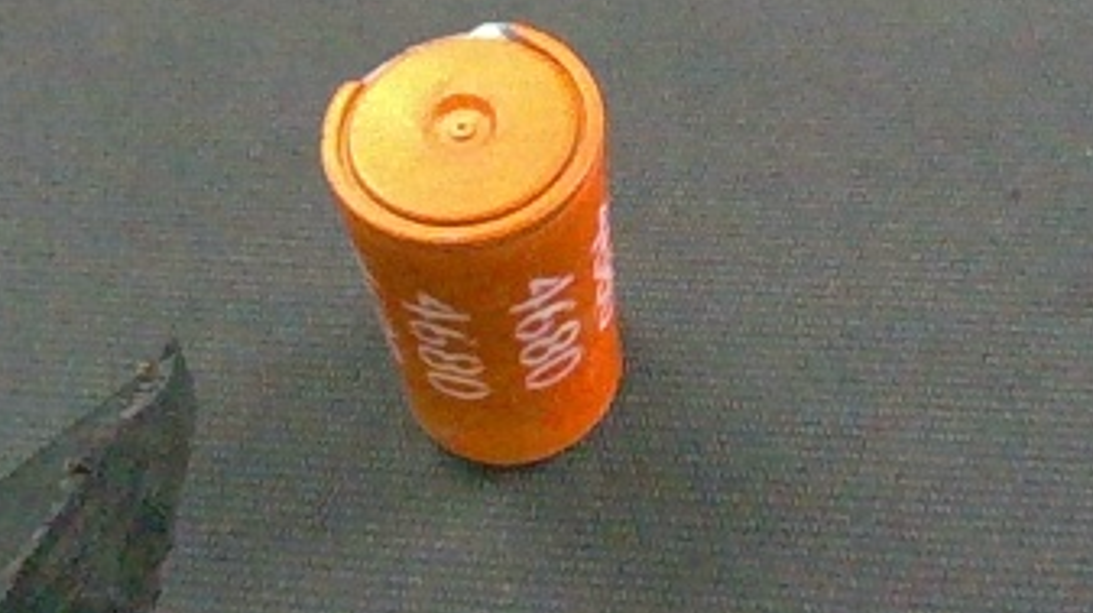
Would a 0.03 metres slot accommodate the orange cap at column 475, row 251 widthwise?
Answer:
No.
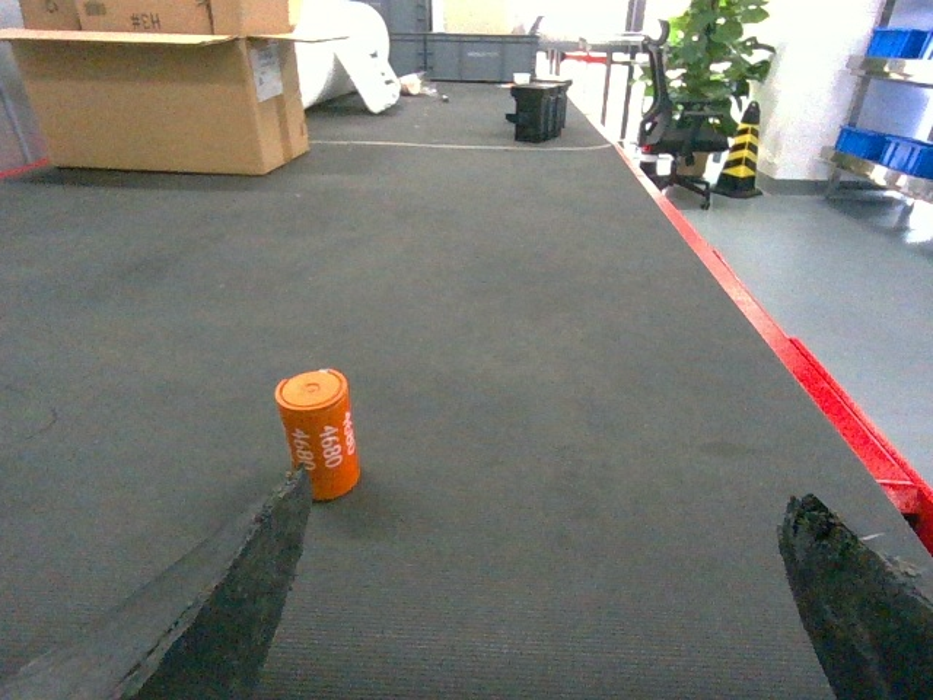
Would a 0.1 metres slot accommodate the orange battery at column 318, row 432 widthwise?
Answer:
Yes.
